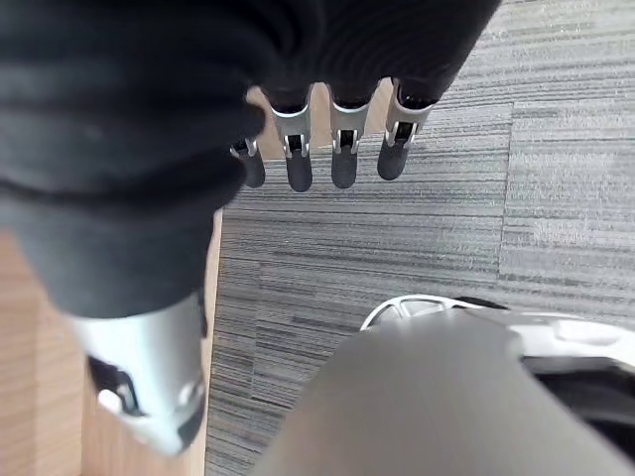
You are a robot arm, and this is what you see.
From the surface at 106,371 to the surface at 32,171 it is 4.5 cm.
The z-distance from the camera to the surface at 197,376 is 8.2 cm.
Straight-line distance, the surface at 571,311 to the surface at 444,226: 22.9 cm.
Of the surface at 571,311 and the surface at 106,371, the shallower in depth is the surface at 106,371.
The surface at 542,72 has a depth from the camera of 48.2 cm.
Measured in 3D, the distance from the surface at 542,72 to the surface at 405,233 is 33.5 cm.
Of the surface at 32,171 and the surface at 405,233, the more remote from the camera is the surface at 405,233.
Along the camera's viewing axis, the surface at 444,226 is 54.2 cm out.
